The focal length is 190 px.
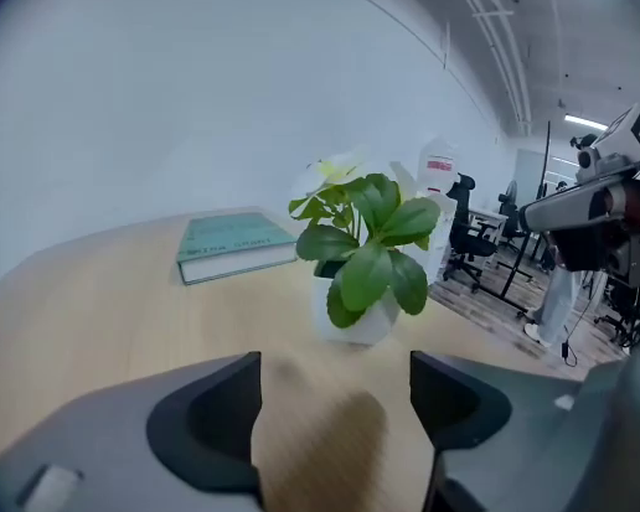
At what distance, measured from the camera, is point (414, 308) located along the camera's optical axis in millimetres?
93

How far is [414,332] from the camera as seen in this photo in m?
0.162

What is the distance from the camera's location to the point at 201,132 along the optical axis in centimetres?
57.2

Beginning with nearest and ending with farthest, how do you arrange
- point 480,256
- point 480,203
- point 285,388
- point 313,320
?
1. point 285,388
2. point 313,320
3. point 480,256
4. point 480,203

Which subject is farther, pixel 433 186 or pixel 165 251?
pixel 433 186

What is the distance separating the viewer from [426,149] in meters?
1.229

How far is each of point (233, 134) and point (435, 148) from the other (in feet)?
4.482

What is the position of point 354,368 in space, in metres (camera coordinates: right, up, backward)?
(0.025, -0.087, -0.127)

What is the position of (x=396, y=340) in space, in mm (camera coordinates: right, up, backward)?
(70, -78, -154)

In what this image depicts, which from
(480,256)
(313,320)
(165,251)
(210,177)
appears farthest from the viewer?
(480,256)

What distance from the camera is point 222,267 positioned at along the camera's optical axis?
23.8 centimetres

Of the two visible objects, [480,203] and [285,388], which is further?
[480,203]

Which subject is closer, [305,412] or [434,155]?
[305,412]

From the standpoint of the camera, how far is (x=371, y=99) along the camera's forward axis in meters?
0.874

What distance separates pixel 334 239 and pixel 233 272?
0.597 feet

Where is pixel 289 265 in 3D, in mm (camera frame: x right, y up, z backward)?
(-46, -15, -281)

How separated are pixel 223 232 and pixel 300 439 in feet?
1.033

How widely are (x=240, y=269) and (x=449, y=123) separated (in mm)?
2116

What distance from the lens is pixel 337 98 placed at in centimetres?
78.6

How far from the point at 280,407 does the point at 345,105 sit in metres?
1.142

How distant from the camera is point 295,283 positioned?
236 mm

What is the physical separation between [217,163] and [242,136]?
14.2 centimetres

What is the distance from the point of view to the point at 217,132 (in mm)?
604
